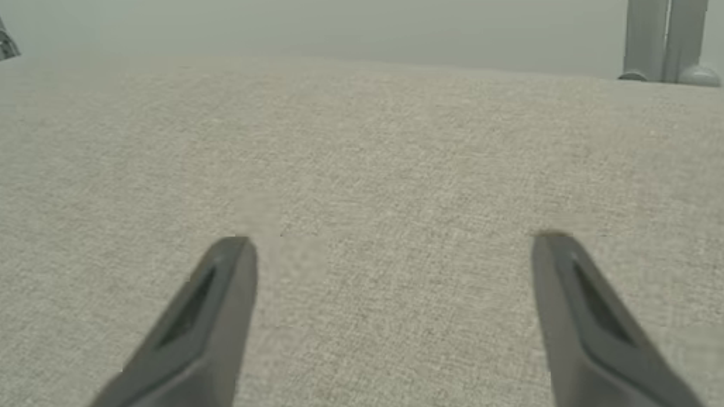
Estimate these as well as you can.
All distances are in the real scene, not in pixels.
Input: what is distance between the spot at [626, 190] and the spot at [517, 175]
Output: Around 4.8 centimetres
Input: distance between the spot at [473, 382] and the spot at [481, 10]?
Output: Around 58.4 centimetres
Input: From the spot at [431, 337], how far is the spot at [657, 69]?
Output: Around 55.8 centimetres
